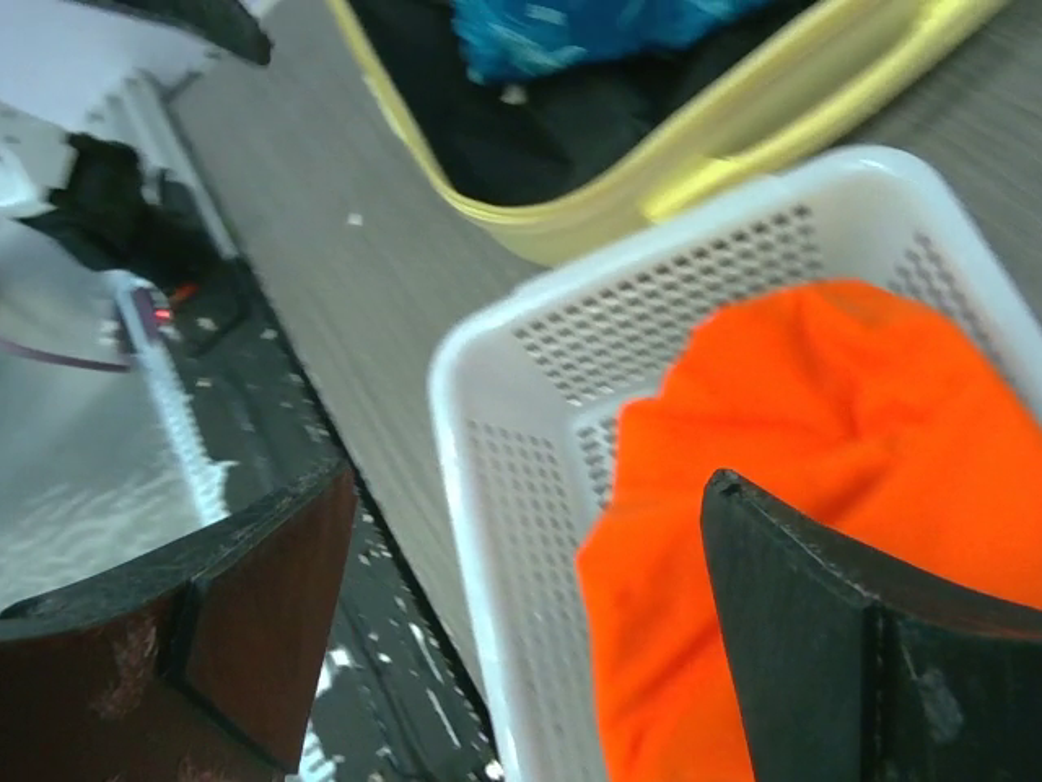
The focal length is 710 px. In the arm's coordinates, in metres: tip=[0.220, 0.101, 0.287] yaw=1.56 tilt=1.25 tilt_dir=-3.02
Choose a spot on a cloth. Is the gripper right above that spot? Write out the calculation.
Cloth: at (832, 395)
Spot straight below the gripper: (660, 566)
Gap right in the picture ≈ 0.073 m
Gap up in the picture ≈ 0.068 m
Picture right, in the arm's axes = (cos(yaw), sin(yaw)) = (cos(1.56), sin(1.56)) = (0.011, 1.000)
Picture up, in the arm's axes = (-sin(yaw), cos(yaw)) = (-1.000, 0.011)
Move = gap right × picture right + gap up × picture up = 0.073 × (0.011, 1.000) + 0.068 × (-1.000, 0.011) = (-0.067, 0.074) m
New position = tip + move = (0.220, 0.101) + (-0.067, 0.074) = (0.153, 0.175) m
Length of the move = √((-0.067)² + 0.074²) = 0.100 m
Lined up (within 0.02 m)? 0.100 ≥ 0.02, so no
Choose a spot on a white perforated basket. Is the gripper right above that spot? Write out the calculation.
White perforated basket: at (539, 367)
Spot straight below the gripper: (660, 566)
Gap right in the picture ≈ -0.072 m
Gap up in the picture ≈ 0.119 m
Picture right, in the arm's axes = (cos(yaw), sin(yaw)) = (cos(1.56), sin(1.56)) = (0.011, 1.000)
Picture up, in the arm's axes = (-sin(yaw), cos(yaw)) = (-1.000, 0.011)
Move = gap right × picture right + gap up × picture up = -0.072 × (0.011, 1.000) + 0.119 × (-1.000, 0.011) = (-0.120, -0.071) m
New position = tip + move = (0.220, 0.101) + (-0.120, -0.071) = (0.100, 0.030) m
Length of the move = √((-0.120)² + (-0.071)²) = 0.139 m
Lined up (within 0.02 m)? 0.139 ≥ 0.02, so no
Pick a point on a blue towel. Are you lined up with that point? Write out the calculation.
Blue towel: at (525, 39)
Spot straight below the gripper: (660, 566)
Gap right in the picture ≈ -0.080 m
Gap up in the picture ≈ 0.355 m
Picture right, in the arm's axes = (cos(yaw), sin(yaw)) = (cos(1.56), sin(1.56)) = (0.011, 1.000)
Picture up, in the arm's axes = (-sin(yaw), cos(yaw)) = (-1.000, 0.011)
Move = gap right × picture right + gap up × picture up = -0.080 × (0.011, 1.000) + 0.355 × (-1.000, 0.011) = (-0.356, -0.076) m
New position = tip + move = (0.220, 0.101) + (-0.356, -0.076) = (-0.136, 0.025) m
Length of the move = √((-0.356)² + (-0.076)²) = 0.364 m
Lined up (within 0.02 m)? 0.364 ≥ 0.02, so no
